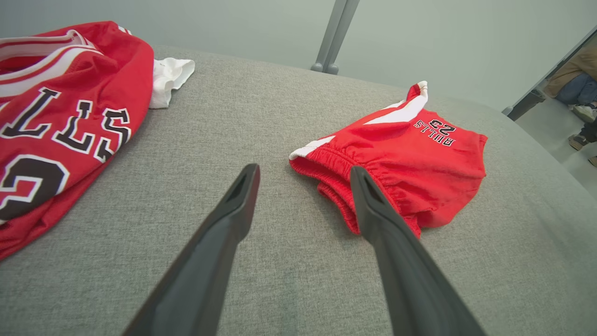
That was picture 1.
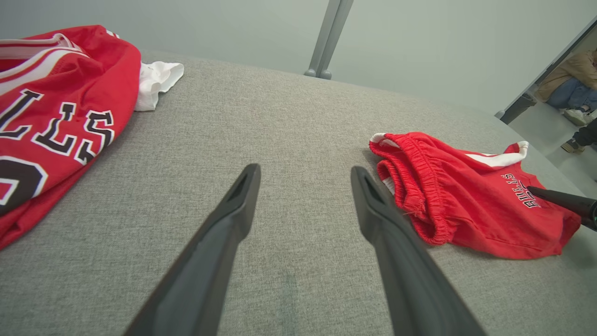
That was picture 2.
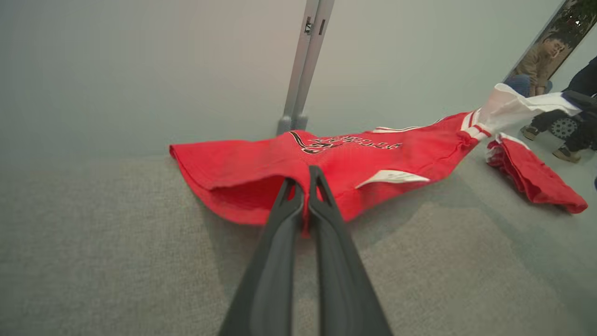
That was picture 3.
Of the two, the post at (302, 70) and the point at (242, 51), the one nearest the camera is the point at (242, 51).
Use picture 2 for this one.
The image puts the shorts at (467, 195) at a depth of 21 centimetres.
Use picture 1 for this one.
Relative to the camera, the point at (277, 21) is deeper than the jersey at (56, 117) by 42 centimetres.
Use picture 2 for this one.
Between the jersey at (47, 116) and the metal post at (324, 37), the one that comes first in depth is the jersey.
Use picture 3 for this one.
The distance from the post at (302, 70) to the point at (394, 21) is 27 centimetres.
